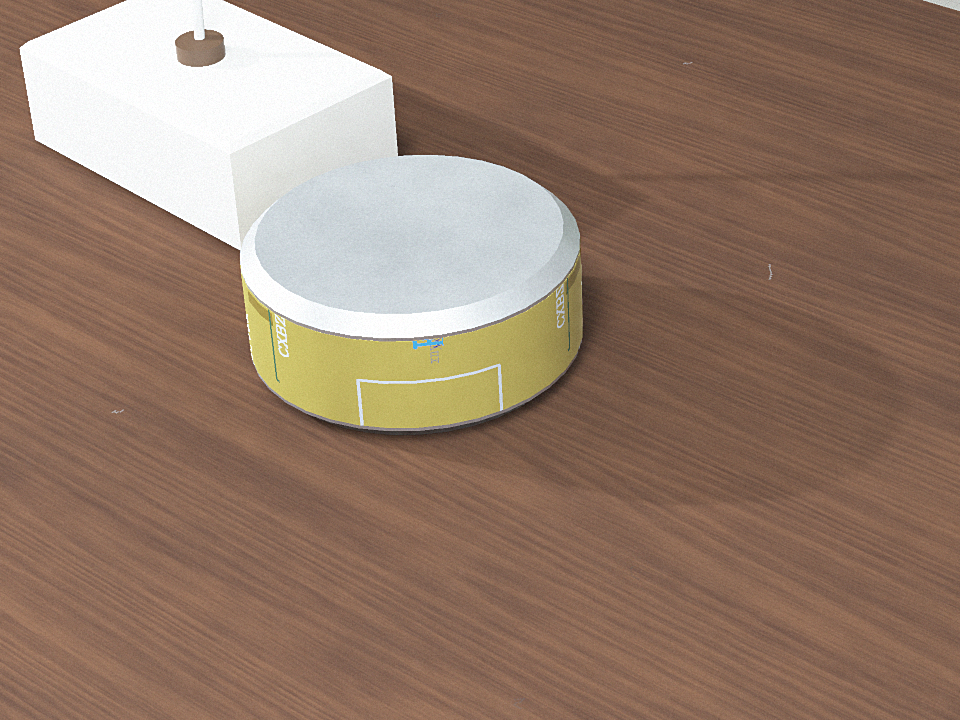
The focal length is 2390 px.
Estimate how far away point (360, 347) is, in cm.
56.4
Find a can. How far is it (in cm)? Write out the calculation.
Position in the image: (413, 294)
Edge pixels: (246, 311), (581, 278)
Span in the image = √((581 − 246)² + (311 − 278)²) = 337 px
Real span ≈ 8.3 cm
Distance from the camera = focal length × real span / span in the image = 2390 × 8.3 / 337 = 58.9 cm
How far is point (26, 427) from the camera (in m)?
0.592
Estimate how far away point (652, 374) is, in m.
0.598
